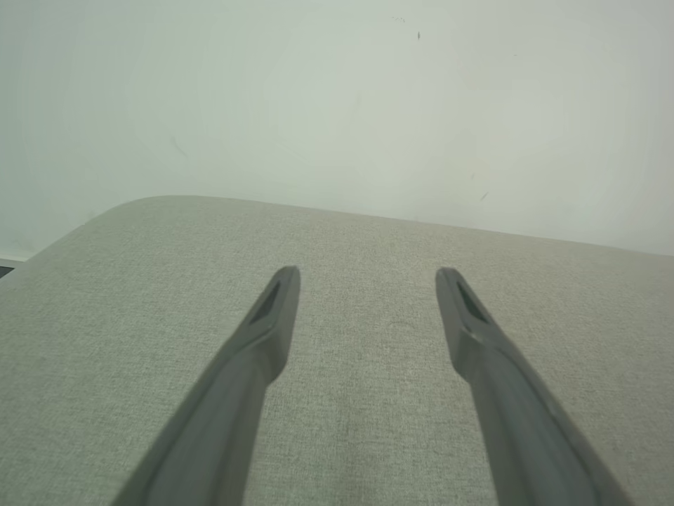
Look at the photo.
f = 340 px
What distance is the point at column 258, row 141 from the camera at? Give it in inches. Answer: about 25.3 inches
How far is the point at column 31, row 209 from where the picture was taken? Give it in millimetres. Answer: about 739 millimetres
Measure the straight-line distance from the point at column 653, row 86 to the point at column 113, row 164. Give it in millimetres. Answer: about 1003 millimetres
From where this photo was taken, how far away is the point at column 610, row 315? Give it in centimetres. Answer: about 31.5 centimetres
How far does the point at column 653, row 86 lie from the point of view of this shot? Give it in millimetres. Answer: about 552 millimetres
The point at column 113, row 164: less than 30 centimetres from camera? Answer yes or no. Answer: no
